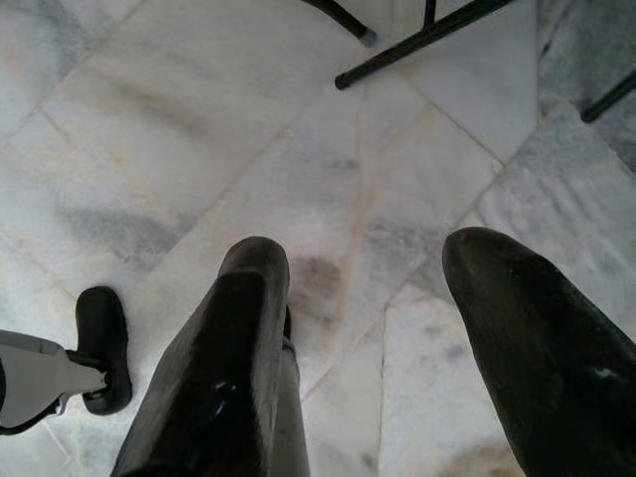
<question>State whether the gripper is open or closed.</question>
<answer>The gripper is open, with a wide gap between its two fingers.</answer>
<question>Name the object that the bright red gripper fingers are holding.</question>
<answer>The fingers are black and hold nothing.</answer>
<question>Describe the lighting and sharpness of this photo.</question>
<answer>The lighting is somewhat dim and even, and the image looks slightly soft and grainy.</answer>
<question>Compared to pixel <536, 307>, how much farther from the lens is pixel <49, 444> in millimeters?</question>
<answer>550 millimeters</answer>
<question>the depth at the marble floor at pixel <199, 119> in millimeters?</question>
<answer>648 millimeters</answer>
